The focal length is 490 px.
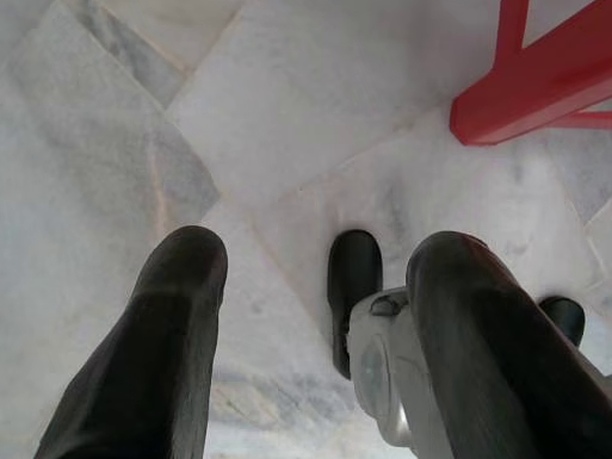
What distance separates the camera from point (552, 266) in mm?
656

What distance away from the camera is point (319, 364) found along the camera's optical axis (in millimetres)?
642

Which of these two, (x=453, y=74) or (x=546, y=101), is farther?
(x=453, y=74)

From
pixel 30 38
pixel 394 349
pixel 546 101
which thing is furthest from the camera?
pixel 30 38

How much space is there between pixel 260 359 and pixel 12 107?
0.466 meters

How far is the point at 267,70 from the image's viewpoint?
619 mm

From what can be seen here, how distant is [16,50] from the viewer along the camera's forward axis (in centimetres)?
60.8

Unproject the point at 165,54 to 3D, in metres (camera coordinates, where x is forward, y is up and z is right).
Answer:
(0.614, 0.226, -0.183)

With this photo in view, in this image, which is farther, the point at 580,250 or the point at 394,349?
the point at 580,250

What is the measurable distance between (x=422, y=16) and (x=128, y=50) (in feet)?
1.250

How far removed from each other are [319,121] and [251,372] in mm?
344

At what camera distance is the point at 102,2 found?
0.607 meters

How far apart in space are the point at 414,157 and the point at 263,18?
264mm

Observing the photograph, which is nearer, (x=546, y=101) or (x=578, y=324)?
(x=546, y=101)

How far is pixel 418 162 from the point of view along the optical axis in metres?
0.636

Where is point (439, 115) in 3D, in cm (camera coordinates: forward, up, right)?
(63.4, 14.8, 17.1)

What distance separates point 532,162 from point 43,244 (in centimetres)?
65.7

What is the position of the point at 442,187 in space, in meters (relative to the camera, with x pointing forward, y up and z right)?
(0.640, 0.055, 0.176)

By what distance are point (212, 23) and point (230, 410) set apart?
510 millimetres

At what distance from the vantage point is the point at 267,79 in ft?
2.034

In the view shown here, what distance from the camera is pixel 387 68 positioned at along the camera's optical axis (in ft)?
2.056

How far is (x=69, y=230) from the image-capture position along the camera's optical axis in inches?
24.56

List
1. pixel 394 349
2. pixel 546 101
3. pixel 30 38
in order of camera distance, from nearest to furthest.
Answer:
pixel 394 349 < pixel 546 101 < pixel 30 38
